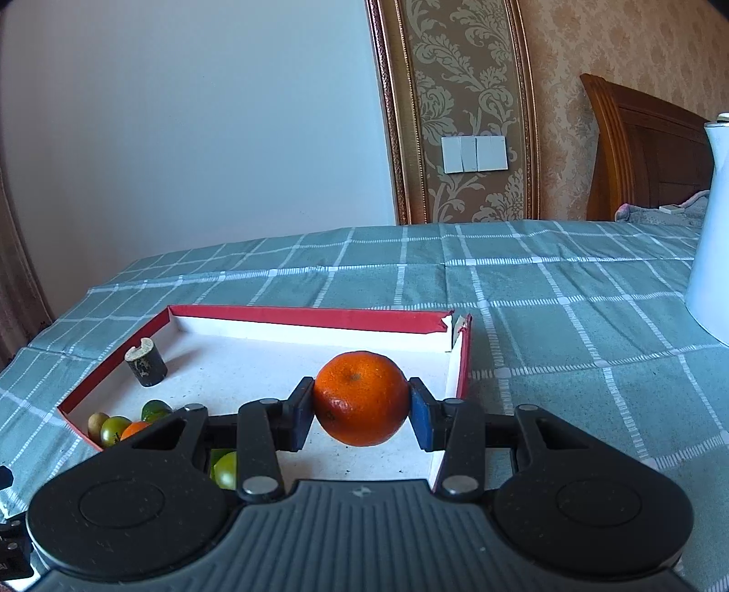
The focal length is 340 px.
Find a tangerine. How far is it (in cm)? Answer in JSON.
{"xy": [360, 389], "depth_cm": 12.0}
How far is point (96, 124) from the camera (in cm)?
64.7
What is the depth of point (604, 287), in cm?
32.3
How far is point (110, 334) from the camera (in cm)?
38.4
